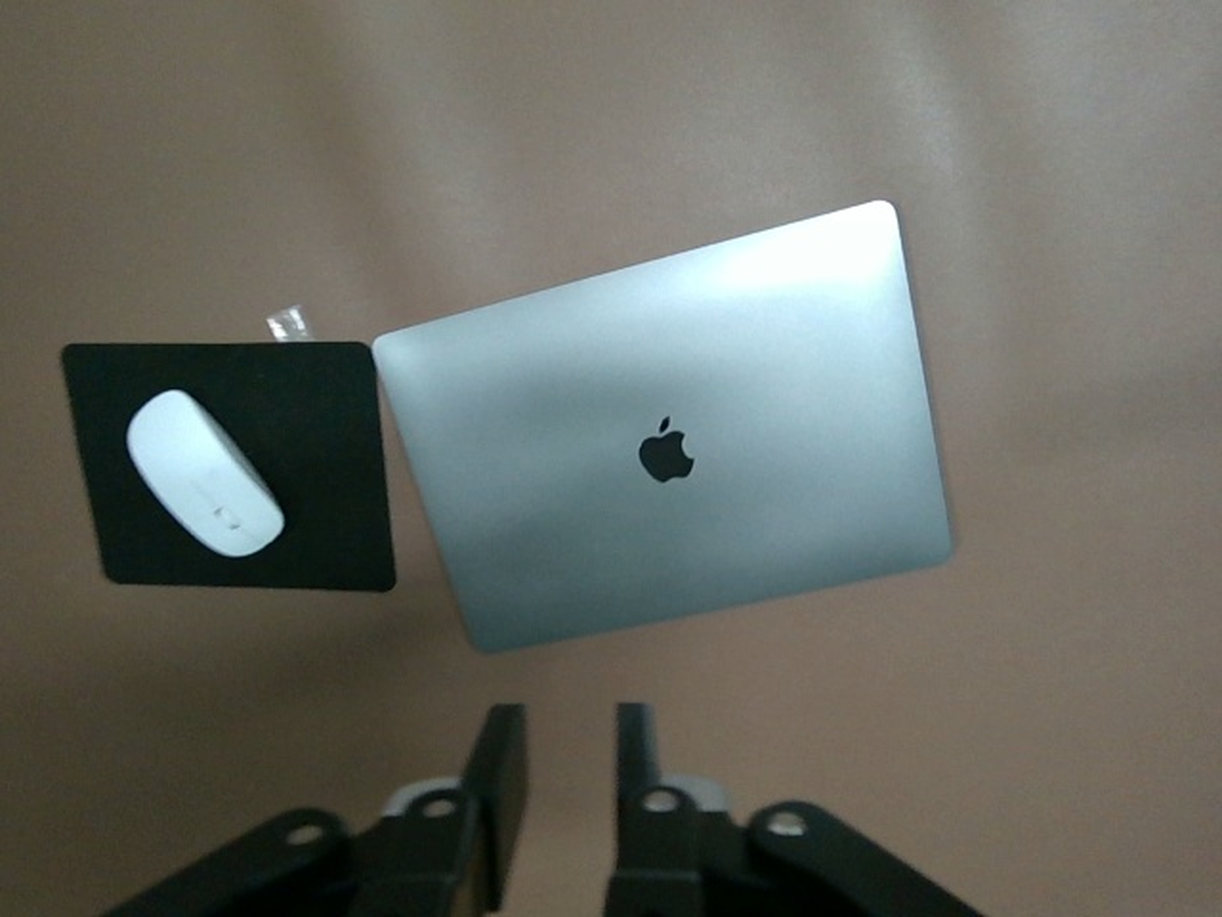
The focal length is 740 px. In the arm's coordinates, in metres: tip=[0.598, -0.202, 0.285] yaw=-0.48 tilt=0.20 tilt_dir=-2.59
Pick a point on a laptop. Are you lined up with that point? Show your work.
Laptop: pixel (694, 430)
Spot straight below the gripper: (648, 448)
Error right in the image ≈ 0.026 m
Error up in the image ≈ 0.010 m
Image right, in the arm's axes = (cos(yaw), sin(yaw)) = (cos(-0.48), sin(-0.48)) = (0.887, -0.462)
Image up, in the arm's axes = (-sin(yaw), cos(yaw)) = (0.462, 0.887)
Move = error right × image right + error up × image up = 0.026 × (0.887, -0.462) + 0.010 × (0.462, 0.887) = (0.028, -0.003) m
Goal = tip + move = (0.598, -0.202) + (0.028, -0.003) = (0.626, -0.205) m
Distance to move = √(0.028² + (-0.003)²) = 0.028 m
Lined up (within 0.02 m)? 0.028 ≥ 0.02, so no
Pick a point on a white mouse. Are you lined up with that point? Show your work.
White mouse: pixel (188, 459)
Spot straight below the gripper: (648, 448)
Error right in the image ≈ -0.279 m
Error up in the image ≈ -0.003 m
Image right, in the arm's axes = (cos(yaw), sin(yaw)) = (cos(-0.48), sin(-0.48)) = (0.887, -0.462)
Image up, in the arm's axes = (-sin(yaw), cos(yaw)) = (0.462, 0.887)
Move = error right × image right + error up × image up = -0.279 × (0.887, -0.462) + (-0.003) × (0.462, 0.887) = (-0.249, 0.126) m
Goal = tip + move = (0.598, -0.202) + (-0.249, 0.126) = (0.349, -0.076) m
Distance to move = √((-0.249)² + 0.126²) = 0.279 m
Lined up (within 0.02 m)? 0.279 ≥ 0.02, so no
